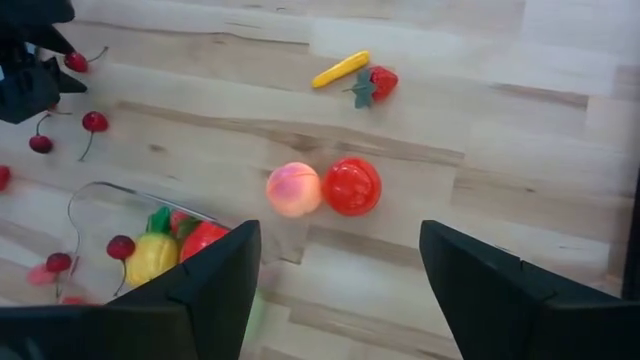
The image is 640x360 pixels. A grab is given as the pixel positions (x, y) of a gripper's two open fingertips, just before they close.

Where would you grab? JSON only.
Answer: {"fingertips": [[47, 253], [62, 283]]}

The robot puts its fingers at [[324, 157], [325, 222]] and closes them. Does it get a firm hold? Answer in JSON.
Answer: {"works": true}

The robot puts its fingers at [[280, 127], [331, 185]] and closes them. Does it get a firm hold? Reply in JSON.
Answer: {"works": false, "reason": "finger_hits_object"}

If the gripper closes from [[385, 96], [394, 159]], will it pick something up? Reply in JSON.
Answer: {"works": false, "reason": "finger_hits_object"}

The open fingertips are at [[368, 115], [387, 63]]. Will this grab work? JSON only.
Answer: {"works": true}

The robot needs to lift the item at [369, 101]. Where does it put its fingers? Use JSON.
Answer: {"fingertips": [[365, 112], [382, 64]]}

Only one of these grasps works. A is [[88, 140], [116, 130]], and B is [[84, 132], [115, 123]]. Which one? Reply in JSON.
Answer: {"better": "B", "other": "slips"}

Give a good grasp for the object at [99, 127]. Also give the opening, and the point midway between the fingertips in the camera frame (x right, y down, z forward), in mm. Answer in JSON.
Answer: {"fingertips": [[92, 141], [105, 107]], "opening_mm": 44, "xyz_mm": [-262, -66, 389]}

